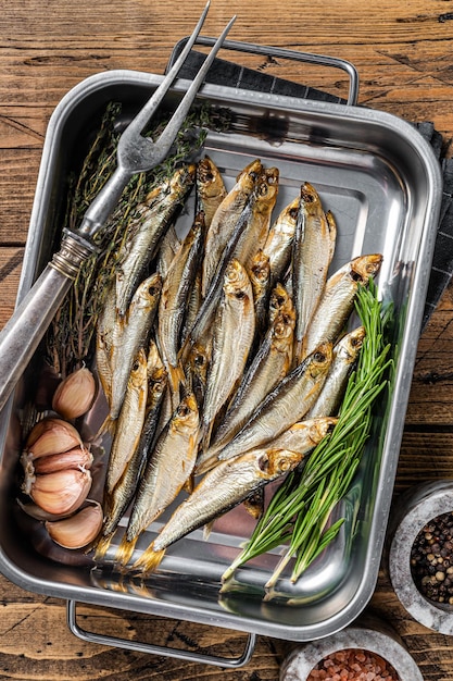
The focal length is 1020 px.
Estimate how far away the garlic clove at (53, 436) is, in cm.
66.0
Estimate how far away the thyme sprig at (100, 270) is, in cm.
65.6
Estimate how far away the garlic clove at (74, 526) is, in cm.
66.9
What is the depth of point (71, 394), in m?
0.68
